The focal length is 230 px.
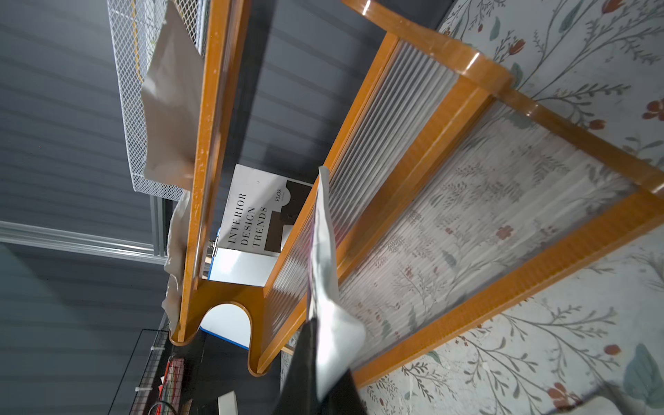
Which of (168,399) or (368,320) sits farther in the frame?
(168,399)

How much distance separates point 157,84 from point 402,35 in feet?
0.58

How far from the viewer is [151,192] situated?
515 mm

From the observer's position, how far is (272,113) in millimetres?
529

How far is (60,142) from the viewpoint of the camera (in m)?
0.53

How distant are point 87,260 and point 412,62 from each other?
104.0 cm

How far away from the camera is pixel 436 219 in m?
0.32

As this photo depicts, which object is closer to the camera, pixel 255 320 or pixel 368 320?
pixel 368 320

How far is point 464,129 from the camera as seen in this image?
0.14 meters

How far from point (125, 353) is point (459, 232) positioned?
0.89m

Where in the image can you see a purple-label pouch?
[323,251]

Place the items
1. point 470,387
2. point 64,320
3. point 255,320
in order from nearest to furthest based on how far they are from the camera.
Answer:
1. point 470,387
2. point 255,320
3. point 64,320

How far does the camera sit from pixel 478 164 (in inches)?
11.02

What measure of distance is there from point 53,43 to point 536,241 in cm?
75.0

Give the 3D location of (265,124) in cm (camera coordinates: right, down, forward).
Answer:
(-13.2, -17.2, 54.5)

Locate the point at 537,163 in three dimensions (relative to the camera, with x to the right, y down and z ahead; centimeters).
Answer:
(21.0, -3.6, 22.5)

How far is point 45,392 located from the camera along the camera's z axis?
0.56 metres

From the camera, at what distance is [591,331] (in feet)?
0.56
